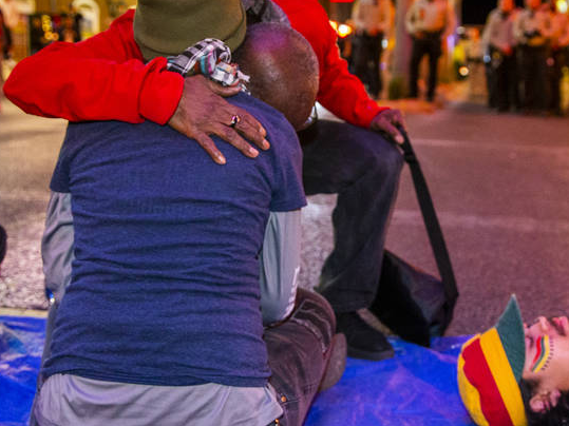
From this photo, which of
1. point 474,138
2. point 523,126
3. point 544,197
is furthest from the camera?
point 523,126

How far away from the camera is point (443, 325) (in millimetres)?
3171

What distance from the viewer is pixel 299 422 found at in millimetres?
2133

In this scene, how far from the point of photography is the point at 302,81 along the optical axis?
2057 millimetres

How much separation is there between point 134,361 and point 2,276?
8.27 feet

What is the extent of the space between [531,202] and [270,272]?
446 cm

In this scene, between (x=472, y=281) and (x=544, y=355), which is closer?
(x=544, y=355)

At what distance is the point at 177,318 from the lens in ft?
5.78

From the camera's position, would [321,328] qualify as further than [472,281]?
No

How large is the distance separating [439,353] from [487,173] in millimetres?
4773

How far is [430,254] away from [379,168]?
5.83 ft

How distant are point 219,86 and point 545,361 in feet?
3.83

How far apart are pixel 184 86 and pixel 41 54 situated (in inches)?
24.0

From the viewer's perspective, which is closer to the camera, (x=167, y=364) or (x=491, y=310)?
(x=167, y=364)

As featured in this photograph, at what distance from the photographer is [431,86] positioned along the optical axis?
17.4 meters

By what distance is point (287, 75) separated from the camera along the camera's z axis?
201cm

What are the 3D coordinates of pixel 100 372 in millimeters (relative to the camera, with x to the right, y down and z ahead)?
(-403, 354, 1838)

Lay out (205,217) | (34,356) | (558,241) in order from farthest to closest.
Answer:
(558,241) > (34,356) > (205,217)

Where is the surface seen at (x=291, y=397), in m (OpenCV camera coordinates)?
(0.02, 0.48, 2.10)

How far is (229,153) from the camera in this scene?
70.3 inches

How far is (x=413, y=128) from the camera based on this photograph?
12254 millimetres

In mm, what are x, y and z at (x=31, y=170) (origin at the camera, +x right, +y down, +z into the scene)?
(-2183, -375, 7250)

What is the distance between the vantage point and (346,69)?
313cm
